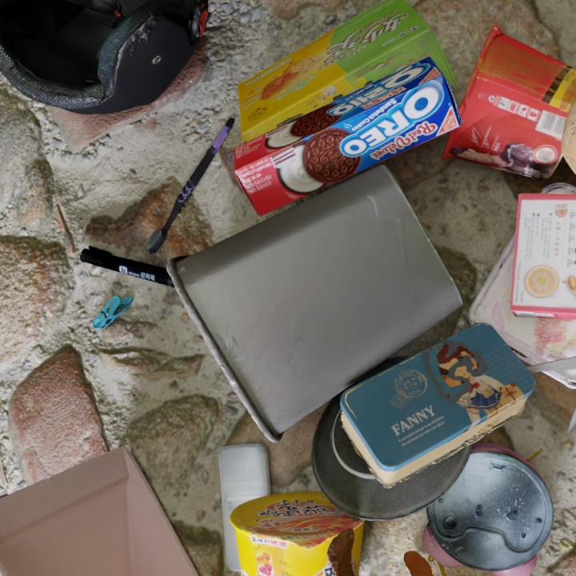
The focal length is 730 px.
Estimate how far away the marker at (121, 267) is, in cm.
87.2
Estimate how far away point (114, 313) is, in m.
0.864
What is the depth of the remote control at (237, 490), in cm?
80.6
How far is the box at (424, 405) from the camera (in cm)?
67.3
